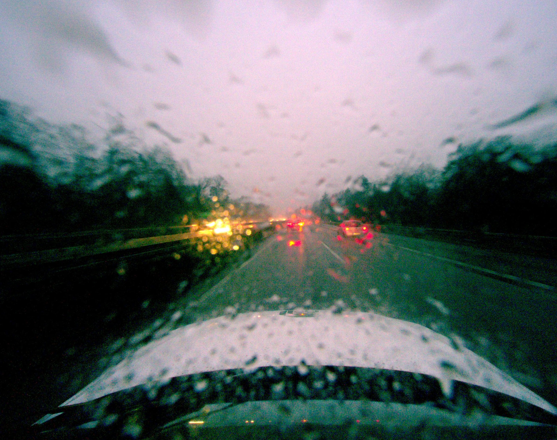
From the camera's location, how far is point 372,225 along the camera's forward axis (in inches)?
617

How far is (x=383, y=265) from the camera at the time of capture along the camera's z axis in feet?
25.0

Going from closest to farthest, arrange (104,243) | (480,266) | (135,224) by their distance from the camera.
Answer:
(104,243) < (480,266) < (135,224)

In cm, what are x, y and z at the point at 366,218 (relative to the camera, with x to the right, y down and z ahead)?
(588, -12, 1575)

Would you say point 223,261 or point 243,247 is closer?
point 223,261

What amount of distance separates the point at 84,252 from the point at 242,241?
9.29 m

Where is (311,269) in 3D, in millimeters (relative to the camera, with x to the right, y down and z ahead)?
(1013, 1482, 7373)

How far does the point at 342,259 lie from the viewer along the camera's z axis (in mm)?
8955

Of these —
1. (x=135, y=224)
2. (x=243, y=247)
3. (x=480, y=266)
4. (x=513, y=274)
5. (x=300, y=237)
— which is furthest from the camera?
(x=135, y=224)

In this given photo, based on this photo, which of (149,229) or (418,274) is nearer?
(418,274)

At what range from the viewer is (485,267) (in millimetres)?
6745

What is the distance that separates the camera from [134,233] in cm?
609

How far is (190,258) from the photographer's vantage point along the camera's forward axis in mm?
8452

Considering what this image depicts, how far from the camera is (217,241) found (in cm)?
1139

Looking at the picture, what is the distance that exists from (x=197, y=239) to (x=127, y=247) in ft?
13.5

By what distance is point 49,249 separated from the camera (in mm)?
4167

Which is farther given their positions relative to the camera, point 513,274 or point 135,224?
point 135,224

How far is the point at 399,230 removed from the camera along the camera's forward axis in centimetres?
2284

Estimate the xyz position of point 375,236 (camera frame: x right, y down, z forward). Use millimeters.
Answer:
(6392, 1071, 15532)

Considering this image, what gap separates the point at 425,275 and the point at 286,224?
20.2 m

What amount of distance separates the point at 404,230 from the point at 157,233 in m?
22.1

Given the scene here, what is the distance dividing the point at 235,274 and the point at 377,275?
12.9ft

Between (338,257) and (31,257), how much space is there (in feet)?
27.2
